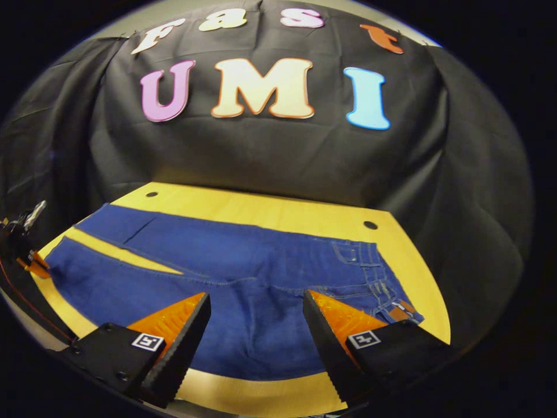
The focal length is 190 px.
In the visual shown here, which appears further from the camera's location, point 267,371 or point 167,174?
point 167,174

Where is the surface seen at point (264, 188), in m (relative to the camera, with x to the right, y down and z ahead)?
(-0.052, -0.092, 0.755)

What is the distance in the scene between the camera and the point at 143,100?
53.2 centimetres

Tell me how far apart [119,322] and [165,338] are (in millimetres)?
229

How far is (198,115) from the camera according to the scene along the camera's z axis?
0.609 metres

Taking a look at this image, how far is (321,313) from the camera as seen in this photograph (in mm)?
105

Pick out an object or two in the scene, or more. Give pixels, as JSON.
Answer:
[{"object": "table", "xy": [257, 212]}]

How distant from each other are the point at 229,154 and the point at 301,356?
720 mm

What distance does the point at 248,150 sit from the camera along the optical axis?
68.1 cm

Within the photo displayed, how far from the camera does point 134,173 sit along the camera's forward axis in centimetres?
70.6

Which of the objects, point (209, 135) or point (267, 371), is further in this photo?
point (209, 135)

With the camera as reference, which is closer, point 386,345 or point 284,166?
point 386,345

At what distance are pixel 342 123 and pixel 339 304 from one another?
695 mm

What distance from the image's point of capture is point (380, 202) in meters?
0.757

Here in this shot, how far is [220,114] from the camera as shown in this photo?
24.03 inches

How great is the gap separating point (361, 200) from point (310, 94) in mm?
509

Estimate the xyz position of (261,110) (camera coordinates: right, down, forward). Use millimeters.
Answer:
(-47, -407, 605)

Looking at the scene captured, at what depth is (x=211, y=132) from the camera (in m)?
0.646
